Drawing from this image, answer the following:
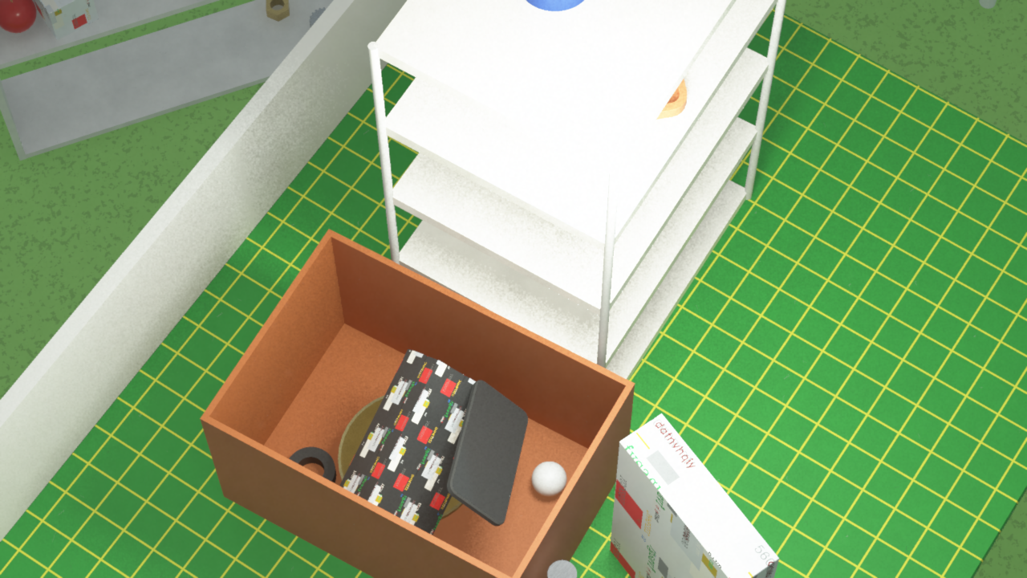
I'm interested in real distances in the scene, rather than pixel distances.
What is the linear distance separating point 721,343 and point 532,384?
0.863 ft

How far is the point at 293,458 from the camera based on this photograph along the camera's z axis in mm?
2662

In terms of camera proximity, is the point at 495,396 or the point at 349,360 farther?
the point at 349,360

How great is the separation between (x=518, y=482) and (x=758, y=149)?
0.478 meters

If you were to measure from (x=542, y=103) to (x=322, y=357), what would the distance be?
646 mm

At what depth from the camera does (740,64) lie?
256.2cm

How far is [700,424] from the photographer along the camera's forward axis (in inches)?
106.42

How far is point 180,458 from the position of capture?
268.6cm

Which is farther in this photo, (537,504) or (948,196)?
(948,196)

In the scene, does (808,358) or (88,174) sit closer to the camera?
(808,358)

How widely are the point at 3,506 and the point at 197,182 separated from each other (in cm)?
41.9

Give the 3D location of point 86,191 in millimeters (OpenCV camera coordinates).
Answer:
(-706, -161, 3873)

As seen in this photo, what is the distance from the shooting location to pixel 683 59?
87.53 inches

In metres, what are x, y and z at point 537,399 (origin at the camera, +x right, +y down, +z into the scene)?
(0.027, 0.124, 2.644)

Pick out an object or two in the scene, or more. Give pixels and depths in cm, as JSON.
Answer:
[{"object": "phone", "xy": [488, 453], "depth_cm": 248.6}]

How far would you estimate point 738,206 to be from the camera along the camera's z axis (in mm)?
2818

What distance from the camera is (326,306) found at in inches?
104.91

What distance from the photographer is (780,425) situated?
2.702m
